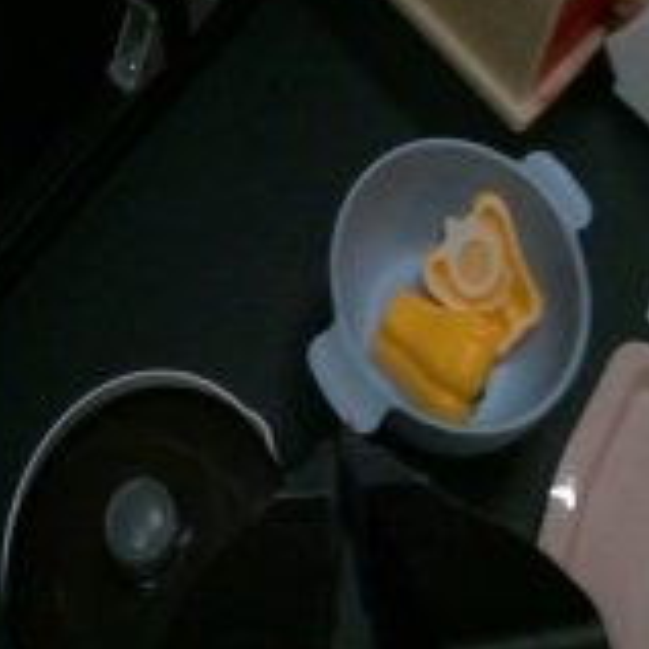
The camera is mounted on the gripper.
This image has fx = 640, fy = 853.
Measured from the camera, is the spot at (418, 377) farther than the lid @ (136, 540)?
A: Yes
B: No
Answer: A
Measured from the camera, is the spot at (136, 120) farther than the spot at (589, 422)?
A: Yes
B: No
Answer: A
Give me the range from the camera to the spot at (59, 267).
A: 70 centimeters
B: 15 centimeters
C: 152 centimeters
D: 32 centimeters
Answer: D
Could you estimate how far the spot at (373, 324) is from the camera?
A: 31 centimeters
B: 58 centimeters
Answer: A
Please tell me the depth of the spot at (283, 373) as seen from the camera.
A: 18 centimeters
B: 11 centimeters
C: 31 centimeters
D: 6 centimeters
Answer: C
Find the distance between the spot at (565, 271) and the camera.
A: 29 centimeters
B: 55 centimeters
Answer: A
